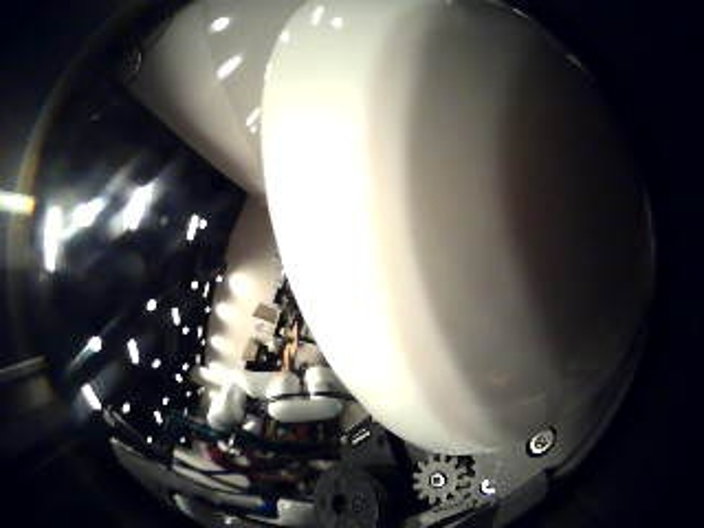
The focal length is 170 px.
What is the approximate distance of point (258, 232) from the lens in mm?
5128

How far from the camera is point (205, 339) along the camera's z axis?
4255 mm

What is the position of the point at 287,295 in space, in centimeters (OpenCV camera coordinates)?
(-208.8, 119.4, 531.4)

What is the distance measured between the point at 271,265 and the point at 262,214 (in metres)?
1.762

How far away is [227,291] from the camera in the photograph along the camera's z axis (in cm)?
472.7

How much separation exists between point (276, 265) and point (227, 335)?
3000mm

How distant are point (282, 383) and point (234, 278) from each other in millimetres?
5757

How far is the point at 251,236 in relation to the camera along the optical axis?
198.66 inches

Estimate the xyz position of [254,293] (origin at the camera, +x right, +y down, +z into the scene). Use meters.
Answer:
(-3.129, 1.100, 4.962)

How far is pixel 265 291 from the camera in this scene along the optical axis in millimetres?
5066

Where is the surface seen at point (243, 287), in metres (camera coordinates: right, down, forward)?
(-3.501, 0.887, 4.884)

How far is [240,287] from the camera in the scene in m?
4.871

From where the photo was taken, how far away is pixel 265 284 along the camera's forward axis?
200.71 inches

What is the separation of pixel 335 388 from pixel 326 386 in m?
0.031

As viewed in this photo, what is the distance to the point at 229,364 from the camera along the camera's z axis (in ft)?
14.358

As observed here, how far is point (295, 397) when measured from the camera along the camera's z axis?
351 millimetres
